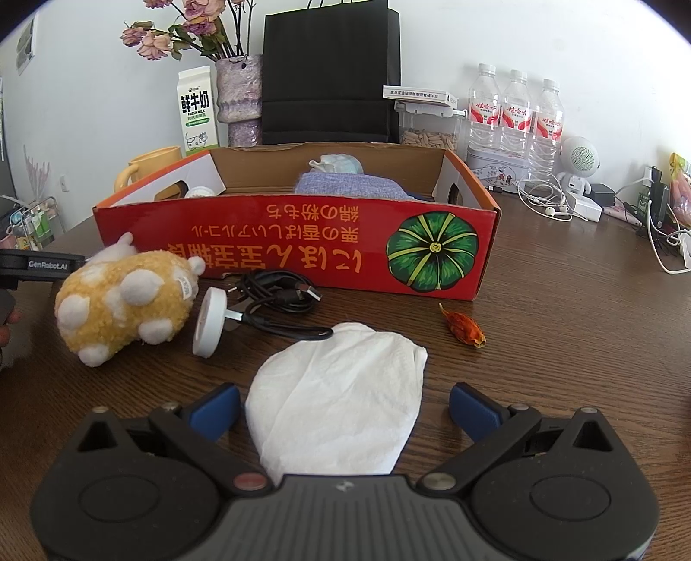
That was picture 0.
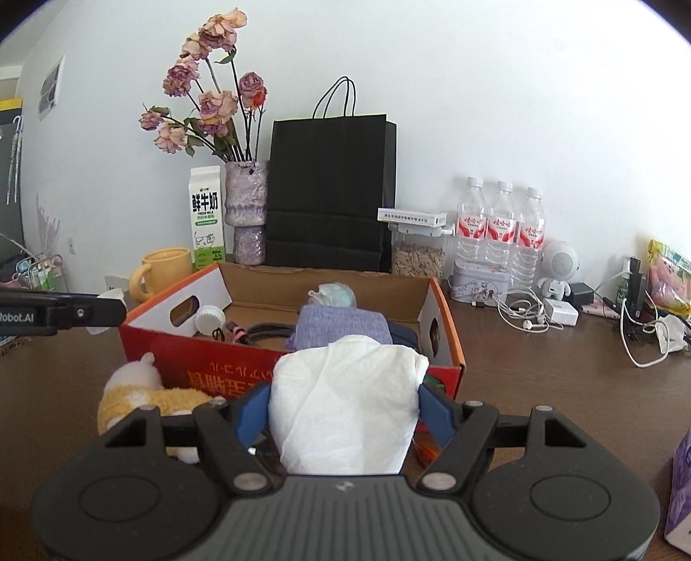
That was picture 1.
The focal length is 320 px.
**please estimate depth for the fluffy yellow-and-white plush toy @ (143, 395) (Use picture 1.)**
0.200 meters

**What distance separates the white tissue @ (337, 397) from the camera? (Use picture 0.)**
0.128 meters

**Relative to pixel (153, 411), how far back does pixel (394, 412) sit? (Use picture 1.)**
0.047 meters

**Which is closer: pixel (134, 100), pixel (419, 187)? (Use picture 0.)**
pixel (419, 187)

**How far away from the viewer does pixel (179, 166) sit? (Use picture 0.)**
0.324 meters

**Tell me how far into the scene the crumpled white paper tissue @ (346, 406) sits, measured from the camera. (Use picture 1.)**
0.127 meters

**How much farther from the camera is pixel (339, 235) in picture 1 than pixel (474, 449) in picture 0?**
0.543 meters

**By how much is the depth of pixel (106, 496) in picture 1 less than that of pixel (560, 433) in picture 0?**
0.033 meters

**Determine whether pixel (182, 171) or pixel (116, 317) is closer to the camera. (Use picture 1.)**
pixel (116, 317)

